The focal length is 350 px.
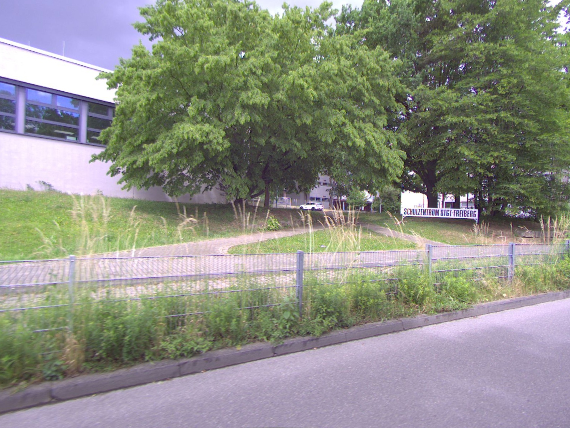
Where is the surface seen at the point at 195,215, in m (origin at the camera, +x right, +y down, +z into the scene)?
(-3.93, 0.08, 15.31)

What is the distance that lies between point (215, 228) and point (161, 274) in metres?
7.35

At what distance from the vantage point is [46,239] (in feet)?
32.9

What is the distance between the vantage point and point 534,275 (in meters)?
7.05

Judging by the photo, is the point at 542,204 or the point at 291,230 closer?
the point at 291,230

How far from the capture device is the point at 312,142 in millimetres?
18629

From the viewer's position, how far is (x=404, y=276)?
542 cm

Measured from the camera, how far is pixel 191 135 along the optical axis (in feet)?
37.9

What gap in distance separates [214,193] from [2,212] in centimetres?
1658

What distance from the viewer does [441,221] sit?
67.3 ft

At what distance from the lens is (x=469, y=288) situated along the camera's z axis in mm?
5951

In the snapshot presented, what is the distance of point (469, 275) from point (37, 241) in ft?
36.1

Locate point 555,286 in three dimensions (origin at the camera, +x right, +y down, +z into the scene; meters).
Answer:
(5.43, 1.40, 7.17)

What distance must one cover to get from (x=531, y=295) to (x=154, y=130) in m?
13.7

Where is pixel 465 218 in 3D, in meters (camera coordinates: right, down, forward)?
(10.80, 0.27, 21.31)

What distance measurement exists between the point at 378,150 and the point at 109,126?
44.4 ft

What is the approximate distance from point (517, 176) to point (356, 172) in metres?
9.14

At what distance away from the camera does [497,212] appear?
2190 cm

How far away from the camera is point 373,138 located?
15630 millimetres

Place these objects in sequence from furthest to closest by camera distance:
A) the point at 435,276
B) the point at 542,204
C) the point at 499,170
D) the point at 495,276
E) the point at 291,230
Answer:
the point at 499,170, the point at 542,204, the point at 291,230, the point at 495,276, the point at 435,276

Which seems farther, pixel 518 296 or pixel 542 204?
pixel 542 204

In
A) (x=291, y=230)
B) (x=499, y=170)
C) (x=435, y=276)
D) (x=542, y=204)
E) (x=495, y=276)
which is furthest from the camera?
(x=499, y=170)
